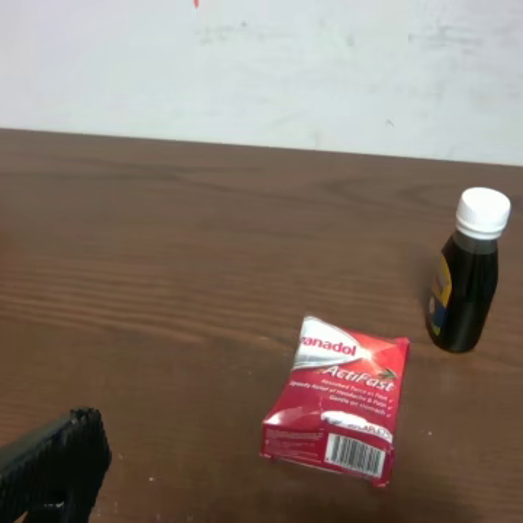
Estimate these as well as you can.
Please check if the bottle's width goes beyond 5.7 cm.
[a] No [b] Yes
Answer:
[a]
